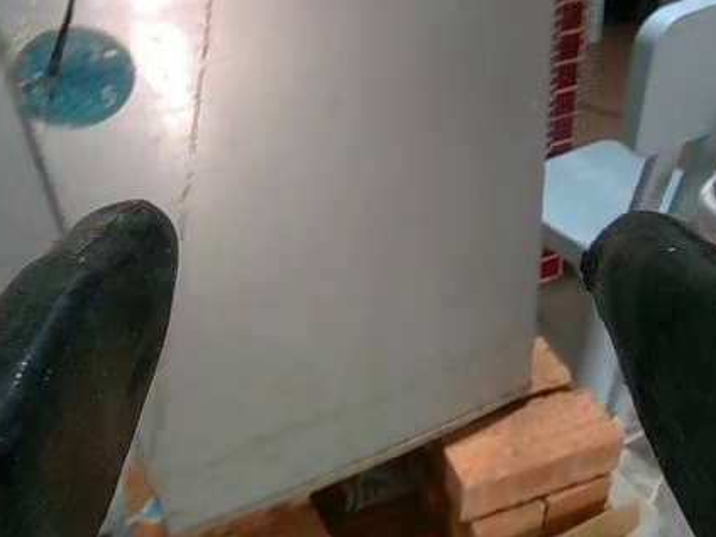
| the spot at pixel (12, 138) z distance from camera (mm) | 449 |
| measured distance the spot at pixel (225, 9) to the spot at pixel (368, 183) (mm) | 189 |
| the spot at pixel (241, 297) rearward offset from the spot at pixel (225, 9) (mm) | 125 |
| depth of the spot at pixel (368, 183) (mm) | 574 |
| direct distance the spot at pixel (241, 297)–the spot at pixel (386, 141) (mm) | 178 |
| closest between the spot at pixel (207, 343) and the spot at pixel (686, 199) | spot at pixel (207, 343) |
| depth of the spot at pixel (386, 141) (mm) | 563 |
